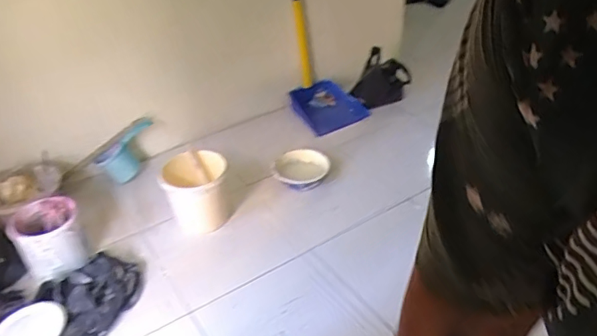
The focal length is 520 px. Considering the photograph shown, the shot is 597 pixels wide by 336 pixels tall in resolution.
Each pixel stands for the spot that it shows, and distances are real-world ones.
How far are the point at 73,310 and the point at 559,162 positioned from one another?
1.264 m

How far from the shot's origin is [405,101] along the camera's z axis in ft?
6.934

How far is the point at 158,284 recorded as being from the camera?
1.417m

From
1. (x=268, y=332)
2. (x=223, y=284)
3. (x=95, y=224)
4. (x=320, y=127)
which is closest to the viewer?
(x=268, y=332)

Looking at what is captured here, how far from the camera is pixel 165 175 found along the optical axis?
1643mm

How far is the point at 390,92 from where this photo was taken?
2.115 meters

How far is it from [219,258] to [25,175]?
625 mm

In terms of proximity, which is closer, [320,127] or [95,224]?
[95,224]

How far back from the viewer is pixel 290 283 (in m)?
1.418

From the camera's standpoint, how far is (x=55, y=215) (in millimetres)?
1465

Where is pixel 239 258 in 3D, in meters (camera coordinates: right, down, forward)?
(-0.172, 0.261, 1.492)

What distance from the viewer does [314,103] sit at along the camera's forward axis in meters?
2.136

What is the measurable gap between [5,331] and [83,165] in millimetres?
638

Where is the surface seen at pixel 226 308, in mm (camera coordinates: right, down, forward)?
(-189, 369, 1356)

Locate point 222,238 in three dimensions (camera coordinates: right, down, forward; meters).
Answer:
(-0.229, 0.212, 1.555)

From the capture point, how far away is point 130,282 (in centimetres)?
136.5

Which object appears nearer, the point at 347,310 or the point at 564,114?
the point at 564,114

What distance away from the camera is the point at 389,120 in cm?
202.7

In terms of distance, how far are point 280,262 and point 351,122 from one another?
78.9 cm

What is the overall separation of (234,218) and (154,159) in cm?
50.3

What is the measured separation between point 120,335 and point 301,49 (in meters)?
1.311

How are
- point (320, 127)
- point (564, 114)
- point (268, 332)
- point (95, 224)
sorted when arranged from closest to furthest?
1. point (564, 114)
2. point (268, 332)
3. point (95, 224)
4. point (320, 127)

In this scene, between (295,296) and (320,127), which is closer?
(295,296)
